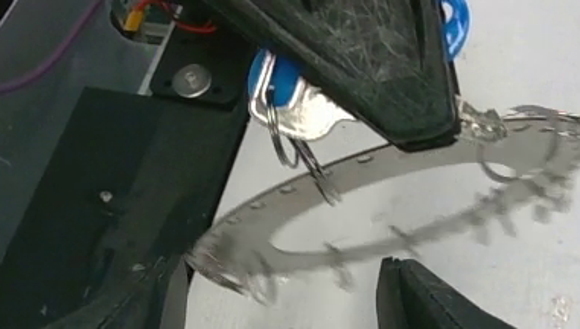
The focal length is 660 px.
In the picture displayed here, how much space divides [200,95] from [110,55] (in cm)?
9.4

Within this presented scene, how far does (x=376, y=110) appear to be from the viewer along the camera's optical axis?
5.00 inches

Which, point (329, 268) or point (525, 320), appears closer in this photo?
point (525, 320)

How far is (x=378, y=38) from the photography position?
129 mm

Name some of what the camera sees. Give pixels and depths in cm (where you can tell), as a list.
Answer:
- keyring (242, 249)
- silvery key (314, 111): 13.8 cm

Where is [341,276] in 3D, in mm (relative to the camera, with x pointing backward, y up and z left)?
(-415, -71, -33)

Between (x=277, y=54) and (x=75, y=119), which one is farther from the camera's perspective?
(x=75, y=119)

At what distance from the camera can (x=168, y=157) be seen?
0.475 m

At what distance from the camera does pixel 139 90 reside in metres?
0.509

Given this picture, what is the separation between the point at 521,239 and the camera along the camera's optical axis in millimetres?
411

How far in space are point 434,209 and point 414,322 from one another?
0.327 meters

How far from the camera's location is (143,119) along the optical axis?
494 millimetres

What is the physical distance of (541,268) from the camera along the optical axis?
40.0cm

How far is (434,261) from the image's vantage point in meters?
0.412

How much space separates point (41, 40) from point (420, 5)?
0.485 metres

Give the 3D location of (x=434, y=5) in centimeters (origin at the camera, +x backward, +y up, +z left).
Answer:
(-12.8, 3.0, -2.8)

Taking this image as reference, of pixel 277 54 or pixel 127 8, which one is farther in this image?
pixel 127 8

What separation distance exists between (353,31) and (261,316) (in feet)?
1.003
